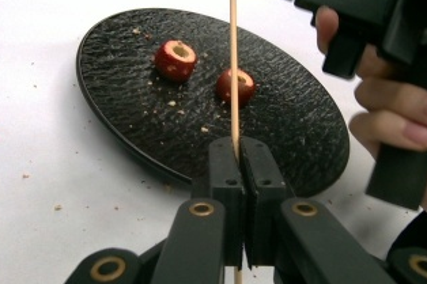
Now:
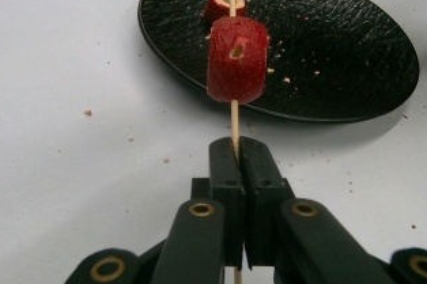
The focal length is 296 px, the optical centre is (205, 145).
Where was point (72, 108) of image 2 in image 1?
out of view
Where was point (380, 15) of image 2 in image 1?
[325, 97]
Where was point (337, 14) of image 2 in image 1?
[288, 87]
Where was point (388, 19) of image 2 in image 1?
[331, 103]
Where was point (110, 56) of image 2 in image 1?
[41, 80]
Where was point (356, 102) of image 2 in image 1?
hidden
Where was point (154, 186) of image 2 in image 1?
[30, 237]
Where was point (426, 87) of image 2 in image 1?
[356, 175]
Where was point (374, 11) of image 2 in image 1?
[321, 92]
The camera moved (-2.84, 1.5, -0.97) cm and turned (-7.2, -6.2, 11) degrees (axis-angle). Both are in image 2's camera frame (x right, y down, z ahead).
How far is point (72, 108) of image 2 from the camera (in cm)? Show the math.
Match in image 1: out of view, so can't triangulate
Depth by eye ≈ 17.4 cm
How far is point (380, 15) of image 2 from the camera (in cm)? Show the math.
Match in image 1: (325, 97)
Lens distortion: small
With the camera's turn undone = (325, 97) rotated by (7.2, 6.2, -11) degrees = (353, 27)
Shift in x = 353 − 380 = -27 px
Pixels from centre = 353 − 205 = 148 px
Depth = (focal length × move right − pixels from centre × move ahead) / shift = (296 × (-2.84) − 148 × (-0.97)) / (-27) = (-840.64 − (-143.56)) / (-27) = -697.08 / (-27) = 25.8 cm
